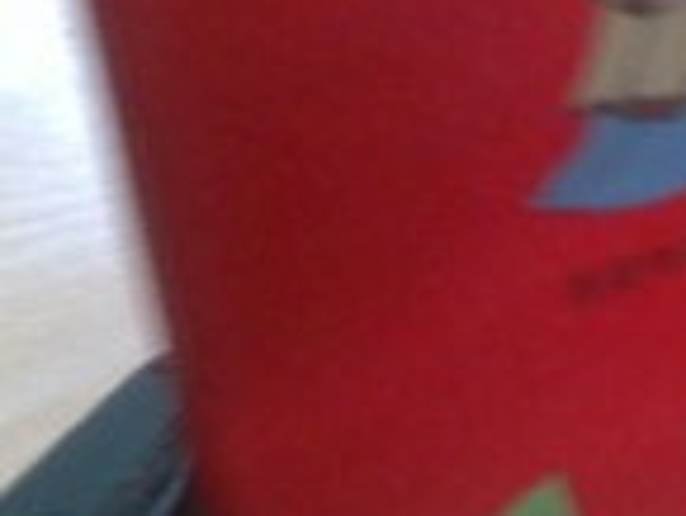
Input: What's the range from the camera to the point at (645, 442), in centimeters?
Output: 7.1 centimeters
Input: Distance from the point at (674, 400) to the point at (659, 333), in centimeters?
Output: 0.6 centimeters
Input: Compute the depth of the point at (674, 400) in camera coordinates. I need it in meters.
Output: 0.071 meters
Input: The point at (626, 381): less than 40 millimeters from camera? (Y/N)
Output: N
